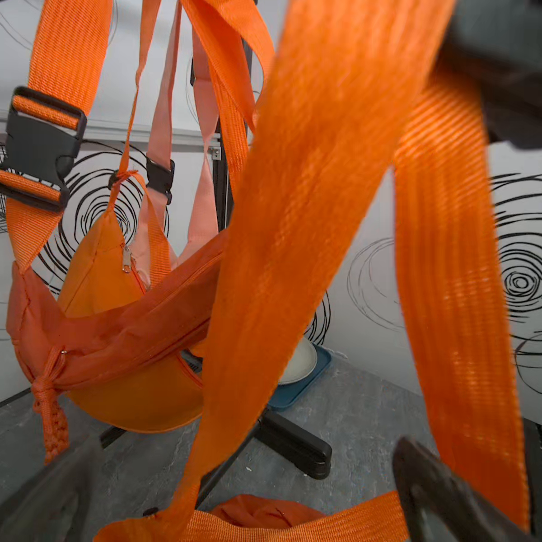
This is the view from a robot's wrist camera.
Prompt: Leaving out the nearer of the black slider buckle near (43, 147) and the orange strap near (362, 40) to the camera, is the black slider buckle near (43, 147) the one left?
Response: yes

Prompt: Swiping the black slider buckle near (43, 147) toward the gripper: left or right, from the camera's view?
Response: right

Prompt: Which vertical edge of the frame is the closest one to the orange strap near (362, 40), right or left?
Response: right

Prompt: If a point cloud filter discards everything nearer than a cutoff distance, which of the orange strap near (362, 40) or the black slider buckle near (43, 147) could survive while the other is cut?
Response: the black slider buckle

